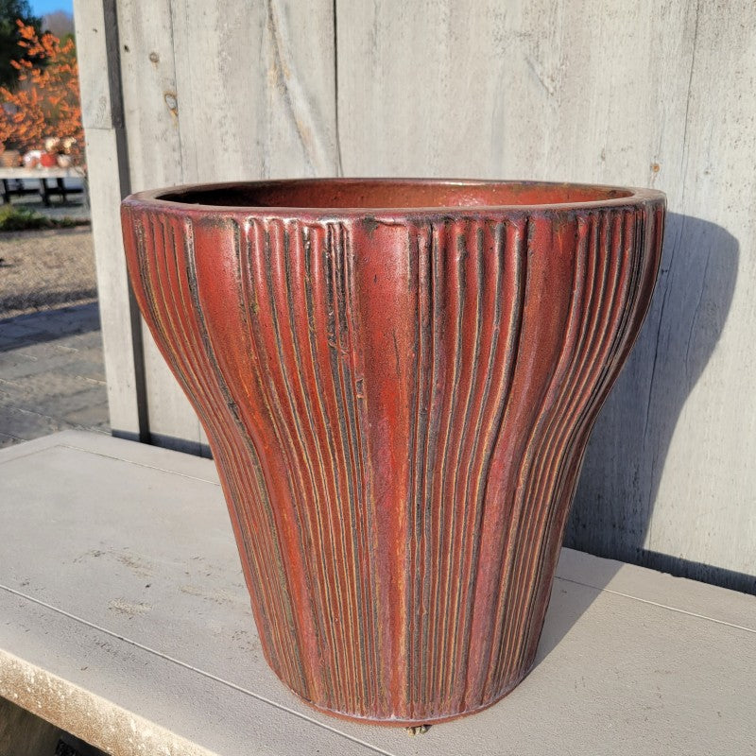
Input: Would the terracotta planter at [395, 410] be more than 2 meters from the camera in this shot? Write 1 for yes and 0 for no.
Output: 0
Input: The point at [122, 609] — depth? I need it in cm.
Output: 132.8 centimeters.
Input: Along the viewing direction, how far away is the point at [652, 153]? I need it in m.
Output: 1.366 meters.
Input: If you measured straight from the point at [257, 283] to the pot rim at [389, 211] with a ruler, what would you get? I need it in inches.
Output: 4.7 inches.
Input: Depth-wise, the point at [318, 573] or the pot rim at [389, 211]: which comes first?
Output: The pot rim at [389, 211].
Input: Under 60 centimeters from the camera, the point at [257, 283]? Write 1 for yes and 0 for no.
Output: 0
